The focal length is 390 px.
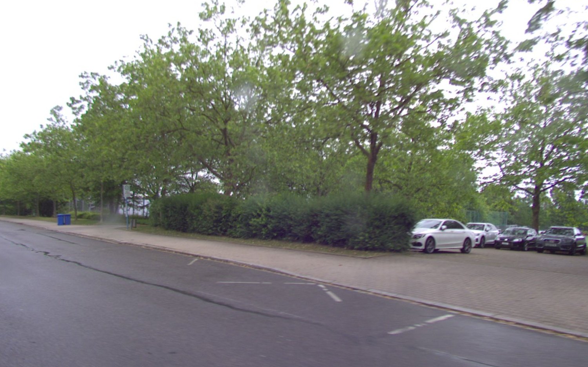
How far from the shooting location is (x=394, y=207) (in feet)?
44.6

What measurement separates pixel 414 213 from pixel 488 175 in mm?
16101

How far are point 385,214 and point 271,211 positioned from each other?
6.14 meters

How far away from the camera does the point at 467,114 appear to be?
28186 mm

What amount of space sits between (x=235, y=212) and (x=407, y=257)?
9.53 meters

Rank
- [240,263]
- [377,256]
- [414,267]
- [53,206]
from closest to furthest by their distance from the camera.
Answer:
[414,267] → [240,263] → [377,256] → [53,206]

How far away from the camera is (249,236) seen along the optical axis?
63.2 ft

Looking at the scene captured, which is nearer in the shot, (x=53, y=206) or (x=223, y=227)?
(x=223, y=227)

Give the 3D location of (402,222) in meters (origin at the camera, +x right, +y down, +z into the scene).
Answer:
(3.84, 1.35, 13.77)

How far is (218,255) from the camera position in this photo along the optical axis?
14.4 meters

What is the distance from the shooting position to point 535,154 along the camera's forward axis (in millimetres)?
28599

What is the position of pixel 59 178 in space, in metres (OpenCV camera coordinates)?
(-25.35, -0.47, 42.58)

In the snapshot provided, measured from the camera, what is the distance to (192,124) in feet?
76.8

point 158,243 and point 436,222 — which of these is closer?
point 436,222

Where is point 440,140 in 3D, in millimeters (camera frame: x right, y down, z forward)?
(6260, -1778, 16739)

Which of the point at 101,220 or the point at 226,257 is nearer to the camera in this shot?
the point at 226,257

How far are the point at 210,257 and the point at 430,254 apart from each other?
8498mm

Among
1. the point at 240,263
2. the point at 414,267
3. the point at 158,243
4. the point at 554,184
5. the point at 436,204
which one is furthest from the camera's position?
the point at 436,204

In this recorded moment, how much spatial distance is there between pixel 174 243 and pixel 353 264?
36.9 feet

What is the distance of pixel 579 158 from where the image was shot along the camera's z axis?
69.4ft

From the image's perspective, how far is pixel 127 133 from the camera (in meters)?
22.6

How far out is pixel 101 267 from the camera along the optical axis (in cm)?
1082

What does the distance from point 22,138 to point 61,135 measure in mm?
9797
